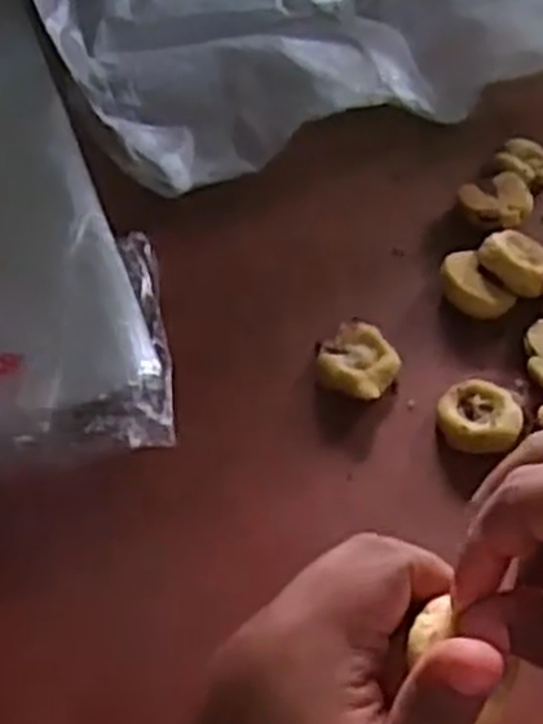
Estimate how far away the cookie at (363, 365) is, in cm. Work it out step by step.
Edge pixels: (319, 344), (397, 375)
True size: about 4.0 cm
Size in pixels = sqrt((397 - 319)^2 + (375 - 344)^2) = 84 px
Focal length: about 1000 px
Depth = focal length * true size / size in pixels = 1000 * 4.0 / 84 = 47.6 cm
